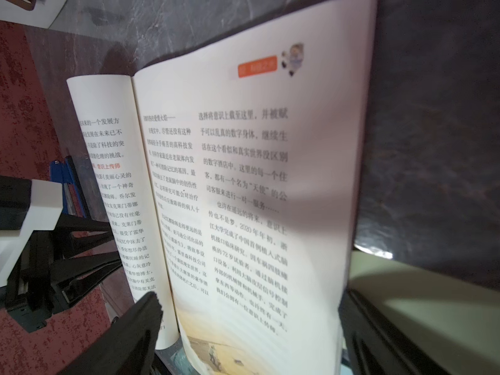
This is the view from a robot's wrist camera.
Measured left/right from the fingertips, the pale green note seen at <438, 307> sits 3in right.
